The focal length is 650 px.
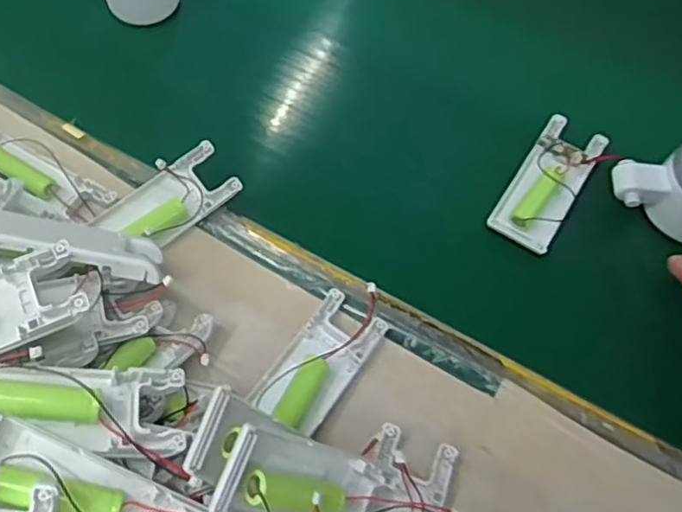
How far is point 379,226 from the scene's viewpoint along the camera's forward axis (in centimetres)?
105.9

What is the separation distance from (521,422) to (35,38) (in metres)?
1.001

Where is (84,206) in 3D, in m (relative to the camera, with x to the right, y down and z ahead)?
(-0.163, -0.031, 0.389)

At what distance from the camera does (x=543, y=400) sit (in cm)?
37.7

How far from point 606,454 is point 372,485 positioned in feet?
0.432

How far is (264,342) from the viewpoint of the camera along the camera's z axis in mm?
375

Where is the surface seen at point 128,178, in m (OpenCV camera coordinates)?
(-0.144, -0.052, 0.417)

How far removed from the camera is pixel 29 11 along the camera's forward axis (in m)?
1.003

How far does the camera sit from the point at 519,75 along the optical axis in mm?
716

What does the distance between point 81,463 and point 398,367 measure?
0.183 meters

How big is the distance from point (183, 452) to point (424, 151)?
28.03 inches

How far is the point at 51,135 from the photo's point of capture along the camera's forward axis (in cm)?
41.8

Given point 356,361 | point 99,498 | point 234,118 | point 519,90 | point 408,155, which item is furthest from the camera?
point 234,118

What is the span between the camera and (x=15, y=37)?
1026 millimetres

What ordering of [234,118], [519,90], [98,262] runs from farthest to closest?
1. [234,118]
2. [519,90]
3. [98,262]

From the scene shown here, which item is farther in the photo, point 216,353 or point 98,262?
point 216,353

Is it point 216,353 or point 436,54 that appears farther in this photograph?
point 436,54

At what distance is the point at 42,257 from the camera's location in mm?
288

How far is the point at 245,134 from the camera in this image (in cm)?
111.8

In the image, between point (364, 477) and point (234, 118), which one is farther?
point (234, 118)

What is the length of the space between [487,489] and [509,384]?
57 mm

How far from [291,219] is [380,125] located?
11.25 inches

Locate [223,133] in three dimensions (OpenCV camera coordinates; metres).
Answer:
(-0.211, -0.217, 1.113)
